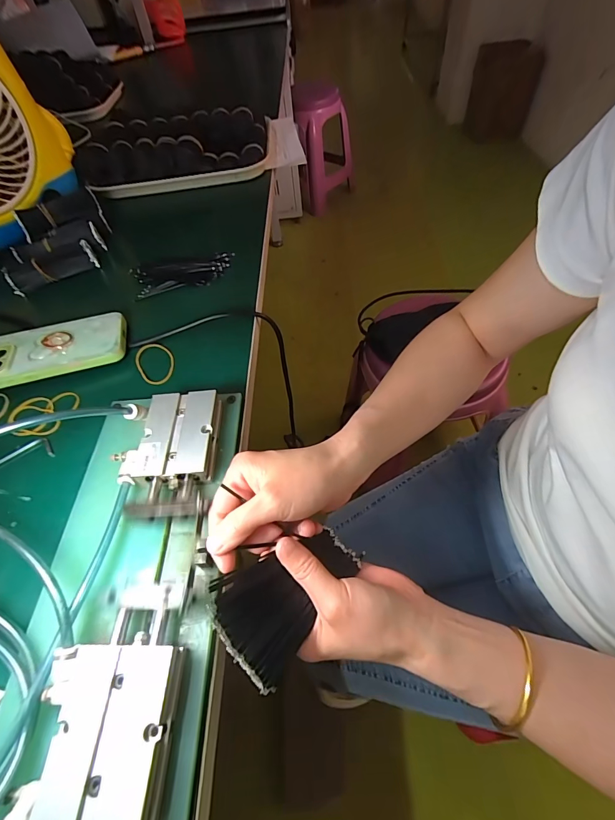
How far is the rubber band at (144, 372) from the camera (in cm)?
37.0
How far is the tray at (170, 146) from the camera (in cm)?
59.4
